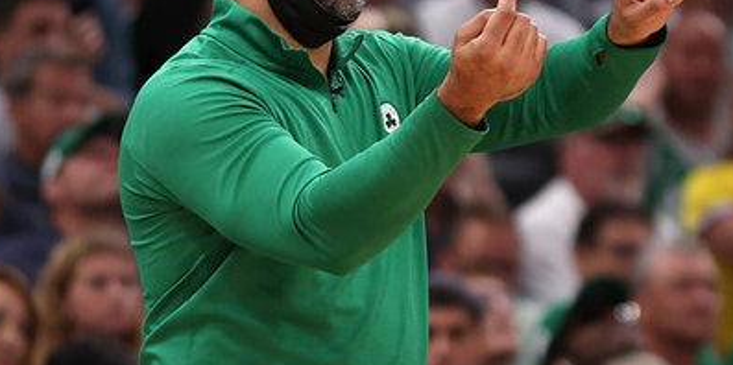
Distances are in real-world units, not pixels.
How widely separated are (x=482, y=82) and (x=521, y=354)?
1004cm

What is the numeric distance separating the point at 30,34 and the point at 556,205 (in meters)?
2.25

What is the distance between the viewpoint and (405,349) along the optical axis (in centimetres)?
750

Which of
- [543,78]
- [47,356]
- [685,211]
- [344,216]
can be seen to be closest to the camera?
[344,216]

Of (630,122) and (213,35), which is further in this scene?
(630,122)

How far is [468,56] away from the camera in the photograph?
21.9 ft

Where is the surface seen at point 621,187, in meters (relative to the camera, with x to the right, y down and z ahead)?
(1.05, 0.02, 19.26)

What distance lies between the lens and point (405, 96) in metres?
8.14

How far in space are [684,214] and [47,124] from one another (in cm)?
285

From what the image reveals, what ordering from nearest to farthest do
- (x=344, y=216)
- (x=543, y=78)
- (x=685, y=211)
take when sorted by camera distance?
(x=344, y=216), (x=543, y=78), (x=685, y=211)

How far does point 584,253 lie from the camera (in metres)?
17.8

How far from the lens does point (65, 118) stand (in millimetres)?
17748

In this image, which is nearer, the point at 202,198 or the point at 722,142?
the point at 202,198

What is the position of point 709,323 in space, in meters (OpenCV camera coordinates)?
(1.23, 0.50, 16.68)

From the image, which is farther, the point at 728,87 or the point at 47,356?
the point at 728,87

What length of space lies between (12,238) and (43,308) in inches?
95.5

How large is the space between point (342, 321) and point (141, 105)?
0.46 meters

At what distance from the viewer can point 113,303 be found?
572 inches

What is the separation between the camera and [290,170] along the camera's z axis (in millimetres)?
6881

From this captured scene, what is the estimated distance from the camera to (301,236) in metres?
6.78

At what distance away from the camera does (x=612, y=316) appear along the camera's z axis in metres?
15.7

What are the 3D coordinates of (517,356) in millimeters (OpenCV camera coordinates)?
(539, 621, 16621)

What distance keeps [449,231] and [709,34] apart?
212cm
